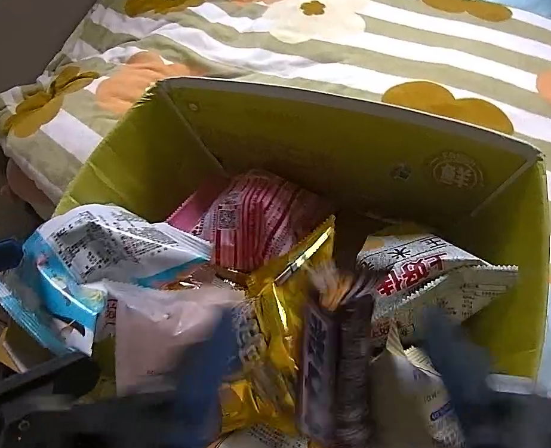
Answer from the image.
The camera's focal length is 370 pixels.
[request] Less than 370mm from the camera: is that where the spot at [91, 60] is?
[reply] no
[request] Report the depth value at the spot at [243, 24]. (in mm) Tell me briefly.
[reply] That's 874mm.
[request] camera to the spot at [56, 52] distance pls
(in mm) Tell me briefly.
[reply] 895mm, roughly.
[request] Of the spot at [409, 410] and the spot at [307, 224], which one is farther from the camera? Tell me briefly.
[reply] That would be the spot at [307, 224].
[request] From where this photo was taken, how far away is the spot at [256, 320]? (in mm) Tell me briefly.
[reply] Roughly 179mm from the viewpoint.
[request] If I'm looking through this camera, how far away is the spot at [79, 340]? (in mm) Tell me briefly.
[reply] Its depth is about 168mm.
